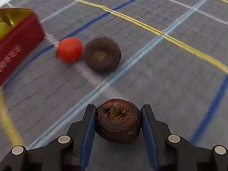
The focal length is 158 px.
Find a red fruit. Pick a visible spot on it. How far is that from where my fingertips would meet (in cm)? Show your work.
Where the fingertips would meet: pixel (119, 112), depth ≈ 12.9 cm
Red fruit: pixel (69, 50), depth ≈ 17.4 cm
Ahead = object depth - fingertip depth = 17.4 - 12.9 = 4.5 cm
Right of the fingertips ≈ -5.7 cm
Down from the fingertips ≈ -5.8 cm
Total distance = sqrt(ahead^2 + right^2 + down^2) = sqrt(4.5^2 + (-5.7)^2 + (-5.8)^2) = 9.3 cm
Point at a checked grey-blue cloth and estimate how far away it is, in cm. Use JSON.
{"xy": [209, 87], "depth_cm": 14.6}
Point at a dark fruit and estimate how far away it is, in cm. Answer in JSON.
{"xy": [103, 55], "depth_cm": 16.1}
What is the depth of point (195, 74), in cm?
16.0
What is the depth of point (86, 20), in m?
0.251
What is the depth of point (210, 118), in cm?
12.5
